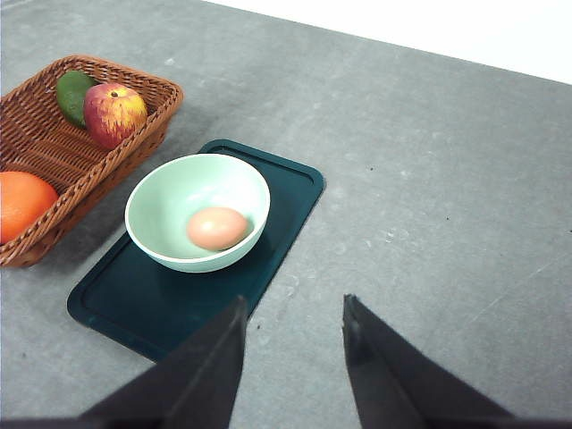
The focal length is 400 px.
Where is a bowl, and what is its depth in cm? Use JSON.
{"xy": [171, 201], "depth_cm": 42.4}
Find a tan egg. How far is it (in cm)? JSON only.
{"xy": [216, 228], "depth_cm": 38.6}
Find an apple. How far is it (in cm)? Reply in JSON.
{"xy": [114, 111], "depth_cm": 45.0}
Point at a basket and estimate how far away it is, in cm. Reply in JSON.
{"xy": [63, 152], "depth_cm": 50.7}
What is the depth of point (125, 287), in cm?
39.3
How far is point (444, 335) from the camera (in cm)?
36.7
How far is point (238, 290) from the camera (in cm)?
39.1
